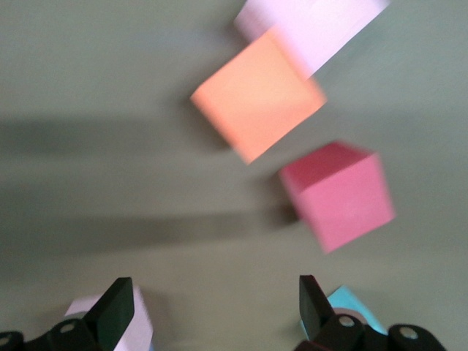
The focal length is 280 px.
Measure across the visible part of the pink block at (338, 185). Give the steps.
Real span ≈ 8.0 cm
Edges: (320, 149), (363, 234)
Span in the image = √((363 - 320)² + (234 - 149)²) = 95 px
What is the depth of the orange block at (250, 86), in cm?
18.2
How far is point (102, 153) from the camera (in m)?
0.234
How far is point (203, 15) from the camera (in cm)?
21.5
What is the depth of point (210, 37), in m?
0.220
